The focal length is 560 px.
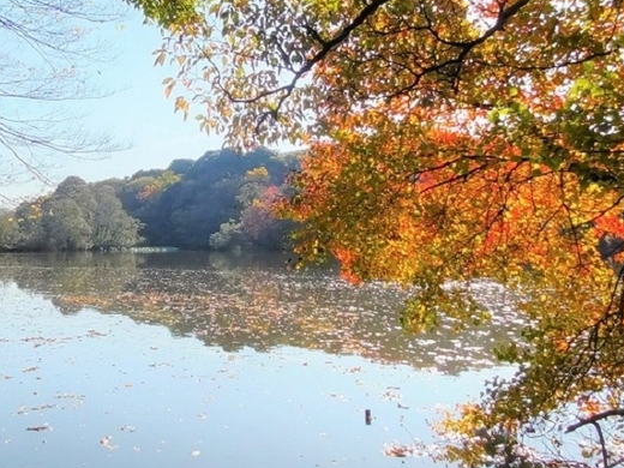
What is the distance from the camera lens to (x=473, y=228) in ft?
19.5

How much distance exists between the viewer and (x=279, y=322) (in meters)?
16.0

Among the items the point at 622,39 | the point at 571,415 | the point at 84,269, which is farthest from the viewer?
the point at 84,269

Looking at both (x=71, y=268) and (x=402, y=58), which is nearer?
(x=402, y=58)

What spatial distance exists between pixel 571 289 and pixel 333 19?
155 inches

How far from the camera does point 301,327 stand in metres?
15.4

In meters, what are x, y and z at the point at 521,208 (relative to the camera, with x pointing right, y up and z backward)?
(2.06, 0.34, -6.17)

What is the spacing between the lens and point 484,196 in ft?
19.3

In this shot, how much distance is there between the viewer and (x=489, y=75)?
447 centimetres

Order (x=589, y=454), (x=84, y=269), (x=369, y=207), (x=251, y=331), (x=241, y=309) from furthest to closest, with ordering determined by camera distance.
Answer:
1. (x=84, y=269)
2. (x=241, y=309)
3. (x=251, y=331)
4. (x=589, y=454)
5. (x=369, y=207)

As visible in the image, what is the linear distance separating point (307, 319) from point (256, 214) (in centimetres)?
2468

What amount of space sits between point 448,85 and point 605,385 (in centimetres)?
290

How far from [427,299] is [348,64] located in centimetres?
242

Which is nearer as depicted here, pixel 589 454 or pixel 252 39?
pixel 252 39

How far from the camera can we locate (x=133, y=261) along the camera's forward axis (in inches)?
1419

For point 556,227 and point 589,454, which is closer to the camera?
point 556,227

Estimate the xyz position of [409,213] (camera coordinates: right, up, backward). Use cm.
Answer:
(89, 26, -571)

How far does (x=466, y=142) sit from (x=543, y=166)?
105 centimetres

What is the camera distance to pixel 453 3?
171 inches

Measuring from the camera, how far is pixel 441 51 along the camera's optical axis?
4.33 metres

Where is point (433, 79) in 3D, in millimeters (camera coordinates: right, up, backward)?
(867, 1180, -4225)

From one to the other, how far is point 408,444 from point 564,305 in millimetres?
2794

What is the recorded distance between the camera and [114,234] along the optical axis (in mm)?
43491
